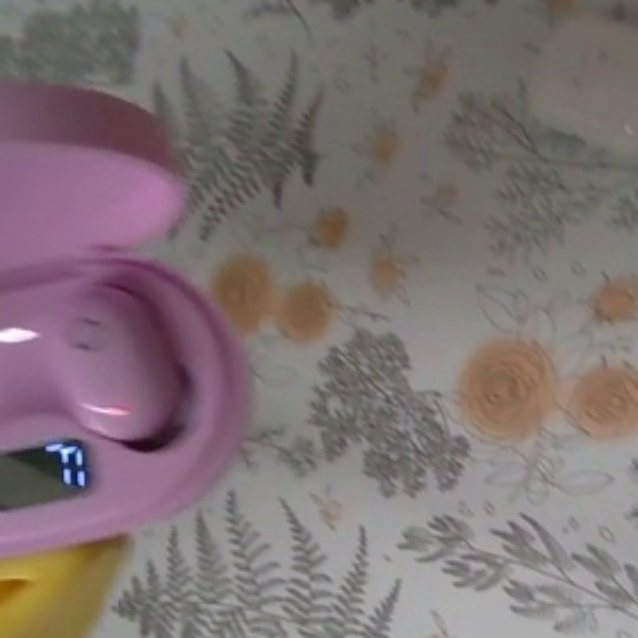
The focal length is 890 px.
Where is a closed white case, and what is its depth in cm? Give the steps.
Position in the image: (611, 83)
Endpoints: (582, 140), (633, 26)
Apparent span = √((633 − 582)² + (140 − 26)²) = 125 px
Actual span ≈ 4.4 cm
Depth = focal length × actual span ÷ apparent span = 890 × 4.4 ÷ 125 = 31.3 cm
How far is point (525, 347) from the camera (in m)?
0.350
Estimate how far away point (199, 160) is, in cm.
44.4
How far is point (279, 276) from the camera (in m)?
0.411
